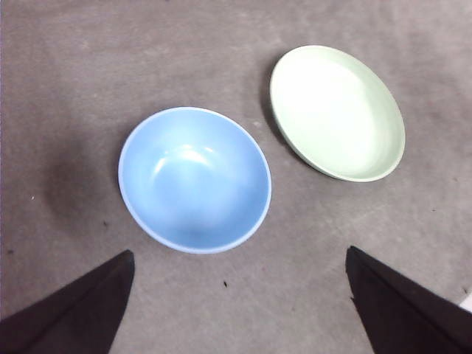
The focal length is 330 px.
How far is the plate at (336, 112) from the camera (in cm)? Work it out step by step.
Actual span: about 19.9 cm
Edges: (285, 54), (387, 174)
Span in the image = sqrt((387 - 285)^2 + (174 - 54)^2) = 157 px
Depth = focal length * actual span / span in the image = 330 * 19.9 / 157 = 41.8 cm
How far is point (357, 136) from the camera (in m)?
0.455
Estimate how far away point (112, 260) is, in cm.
11.1
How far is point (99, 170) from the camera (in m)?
0.319
